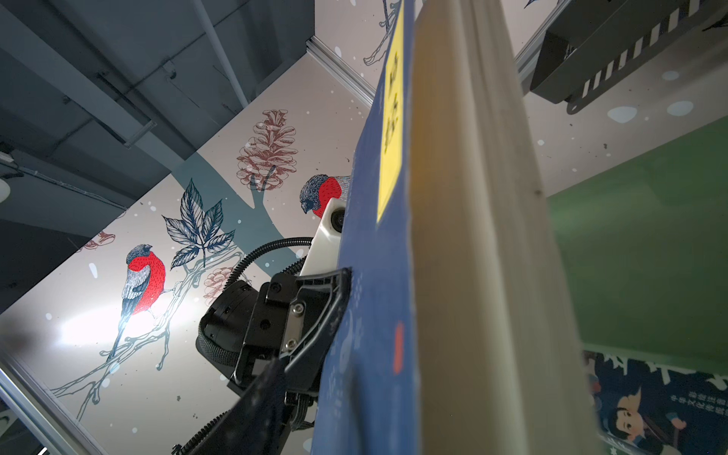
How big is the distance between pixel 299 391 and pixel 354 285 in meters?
0.084

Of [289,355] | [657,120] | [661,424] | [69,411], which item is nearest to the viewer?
[289,355]

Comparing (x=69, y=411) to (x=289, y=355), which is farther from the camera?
(x=69, y=411)

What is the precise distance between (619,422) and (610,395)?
2.4 centimetres

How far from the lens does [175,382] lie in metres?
0.580

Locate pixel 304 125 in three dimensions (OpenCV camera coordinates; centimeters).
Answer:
(-17.4, -27.3, 75.9)

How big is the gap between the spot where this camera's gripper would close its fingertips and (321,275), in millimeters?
71

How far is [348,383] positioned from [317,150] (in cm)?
71.5

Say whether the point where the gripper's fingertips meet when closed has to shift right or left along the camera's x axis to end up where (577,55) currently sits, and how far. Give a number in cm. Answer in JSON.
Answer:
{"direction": "right", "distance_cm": 22.5}

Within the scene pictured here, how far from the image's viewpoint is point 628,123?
0.426 metres

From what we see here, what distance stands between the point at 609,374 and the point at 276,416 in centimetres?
34.4

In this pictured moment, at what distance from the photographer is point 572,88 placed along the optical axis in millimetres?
298

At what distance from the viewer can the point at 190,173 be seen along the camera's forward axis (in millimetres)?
689

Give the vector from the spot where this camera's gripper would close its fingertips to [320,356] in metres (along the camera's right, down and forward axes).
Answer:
(-0.022, 0.017, 0.044)

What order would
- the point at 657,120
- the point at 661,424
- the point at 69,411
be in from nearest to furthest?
1. the point at 661,424
2. the point at 657,120
3. the point at 69,411

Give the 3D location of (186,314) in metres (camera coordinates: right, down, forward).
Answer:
(-0.424, 0.206, 0.614)

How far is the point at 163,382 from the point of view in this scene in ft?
1.892

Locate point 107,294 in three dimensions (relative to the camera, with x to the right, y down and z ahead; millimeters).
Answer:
(-602, 156, 601)

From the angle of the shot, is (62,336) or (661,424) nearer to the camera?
(661,424)

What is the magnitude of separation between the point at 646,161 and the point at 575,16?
231 mm

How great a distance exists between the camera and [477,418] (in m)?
0.038

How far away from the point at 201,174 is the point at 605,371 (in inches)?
33.53

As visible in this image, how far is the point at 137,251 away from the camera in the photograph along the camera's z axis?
2.067 feet

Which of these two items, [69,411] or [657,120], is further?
[69,411]

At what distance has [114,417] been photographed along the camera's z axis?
0.550 m

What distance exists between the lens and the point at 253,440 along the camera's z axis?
0.064m

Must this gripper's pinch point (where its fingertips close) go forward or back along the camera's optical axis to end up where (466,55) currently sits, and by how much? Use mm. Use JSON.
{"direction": "back", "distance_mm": 33}
